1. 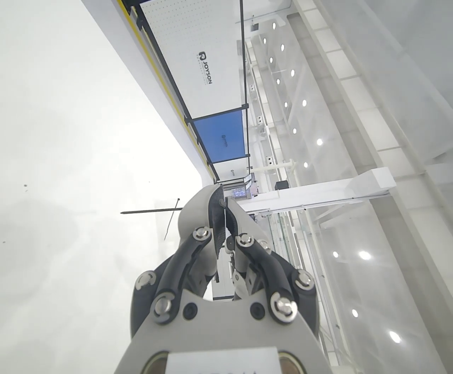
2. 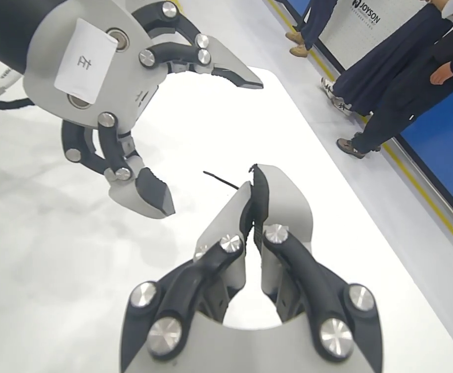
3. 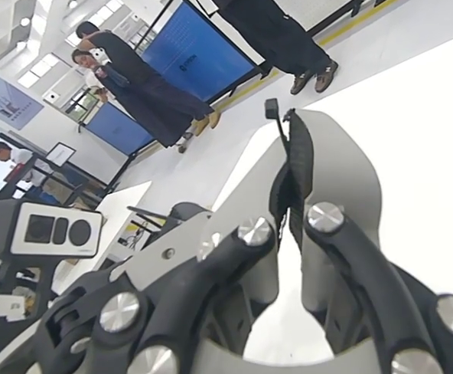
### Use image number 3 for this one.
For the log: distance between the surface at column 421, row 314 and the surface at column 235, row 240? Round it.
4 cm

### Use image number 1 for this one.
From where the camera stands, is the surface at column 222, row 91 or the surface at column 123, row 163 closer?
the surface at column 123, row 163

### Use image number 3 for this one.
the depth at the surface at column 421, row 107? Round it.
35 cm

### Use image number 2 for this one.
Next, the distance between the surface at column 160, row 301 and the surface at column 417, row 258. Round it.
187 cm

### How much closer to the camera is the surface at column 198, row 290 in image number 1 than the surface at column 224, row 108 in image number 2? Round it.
38 cm

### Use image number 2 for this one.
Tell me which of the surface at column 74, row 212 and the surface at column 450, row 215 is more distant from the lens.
the surface at column 450, row 215

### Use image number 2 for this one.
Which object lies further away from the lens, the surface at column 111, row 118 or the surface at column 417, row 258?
the surface at column 417, row 258

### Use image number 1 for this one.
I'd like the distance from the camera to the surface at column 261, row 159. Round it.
472 cm

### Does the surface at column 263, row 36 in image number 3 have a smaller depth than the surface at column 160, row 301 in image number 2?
no

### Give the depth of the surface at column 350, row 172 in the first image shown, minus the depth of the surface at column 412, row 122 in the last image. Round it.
284 cm

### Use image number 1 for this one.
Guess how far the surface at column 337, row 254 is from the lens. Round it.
381 cm

